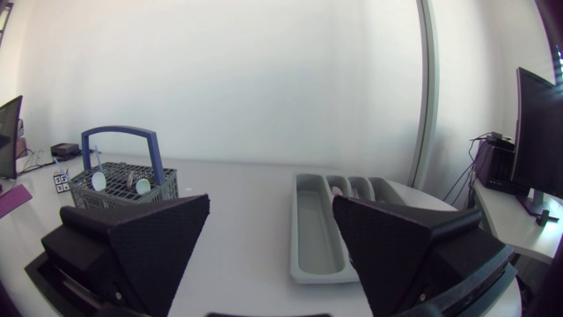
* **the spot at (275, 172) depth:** 73.3 cm
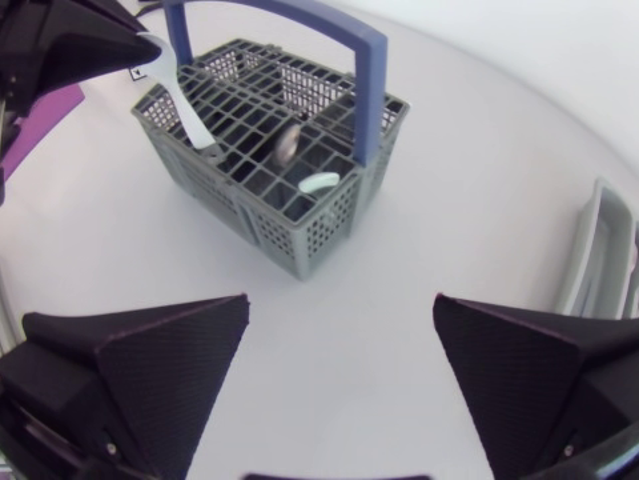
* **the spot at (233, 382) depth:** 24.4 cm
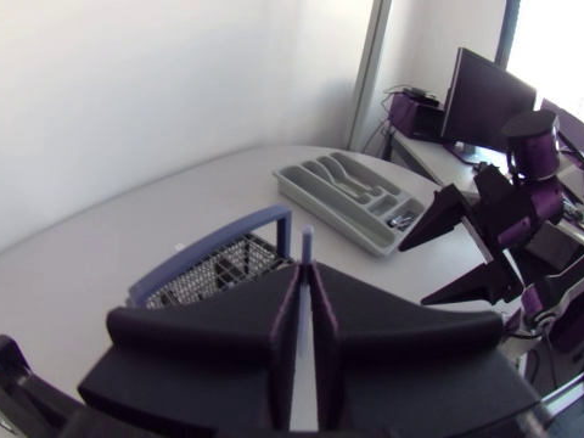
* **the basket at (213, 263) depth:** 36.7 cm
